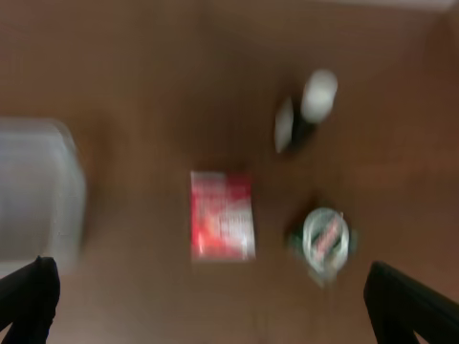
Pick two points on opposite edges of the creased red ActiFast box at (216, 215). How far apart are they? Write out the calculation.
Actual size ≈ 6.6 cm
Edge pixels: (191, 215), (251, 215)
Size in pixels = 251 − 191 = 60 px
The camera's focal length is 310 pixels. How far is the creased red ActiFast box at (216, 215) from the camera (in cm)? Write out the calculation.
Distance = focal length × actual size / size in pixels = 310 × 6.6 / 60 = 34.1 cm
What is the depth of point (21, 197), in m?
0.353
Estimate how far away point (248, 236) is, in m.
0.336
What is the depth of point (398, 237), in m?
0.395
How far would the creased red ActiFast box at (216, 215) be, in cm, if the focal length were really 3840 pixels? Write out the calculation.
Distance = focal length × actual size / size in pixels = 3840 × 6.6 / 60 = 422.4 cm
